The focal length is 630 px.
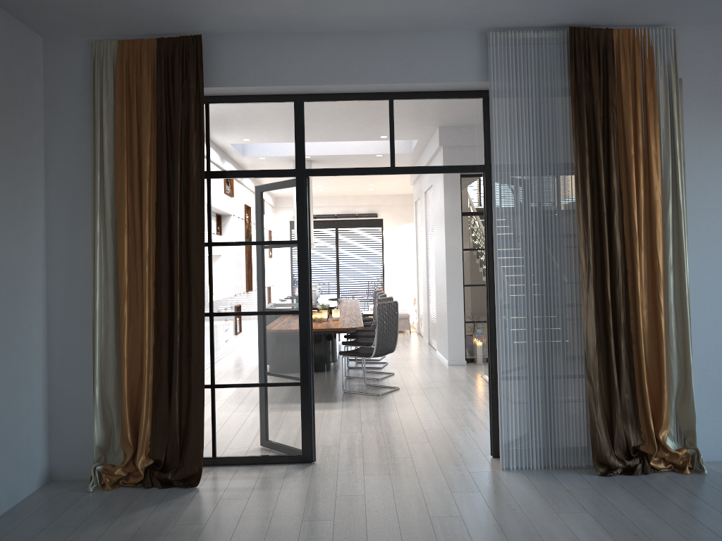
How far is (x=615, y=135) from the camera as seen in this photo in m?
4.32

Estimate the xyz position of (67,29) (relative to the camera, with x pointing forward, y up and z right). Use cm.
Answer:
(422, 152, -198)

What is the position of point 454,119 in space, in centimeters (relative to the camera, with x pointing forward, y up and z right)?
(461, 100, 69)

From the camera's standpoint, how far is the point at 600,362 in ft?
13.9

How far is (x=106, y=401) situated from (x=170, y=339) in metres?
0.62

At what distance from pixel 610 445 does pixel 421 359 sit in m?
5.25

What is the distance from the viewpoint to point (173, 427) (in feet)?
13.6

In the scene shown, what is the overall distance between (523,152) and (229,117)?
2133 millimetres

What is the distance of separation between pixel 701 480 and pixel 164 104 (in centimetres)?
431

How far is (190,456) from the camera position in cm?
409

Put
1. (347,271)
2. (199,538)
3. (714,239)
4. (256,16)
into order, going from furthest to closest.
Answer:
(347,271) → (714,239) → (256,16) → (199,538)

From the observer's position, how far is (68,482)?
425cm

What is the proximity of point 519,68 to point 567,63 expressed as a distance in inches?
13.1

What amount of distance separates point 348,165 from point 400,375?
13.5ft

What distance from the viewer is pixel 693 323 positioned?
14.4ft

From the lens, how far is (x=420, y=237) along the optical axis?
40.0 feet

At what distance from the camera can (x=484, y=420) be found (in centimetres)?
564

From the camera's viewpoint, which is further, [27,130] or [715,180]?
[715,180]

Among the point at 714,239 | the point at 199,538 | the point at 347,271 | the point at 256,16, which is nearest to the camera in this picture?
the point at 199,538

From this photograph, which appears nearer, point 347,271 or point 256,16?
point 256,16

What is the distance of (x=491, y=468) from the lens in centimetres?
434

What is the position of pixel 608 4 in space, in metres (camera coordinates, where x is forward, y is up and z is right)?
(4.03, 1.61, 1.59)

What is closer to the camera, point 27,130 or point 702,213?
point 27,130
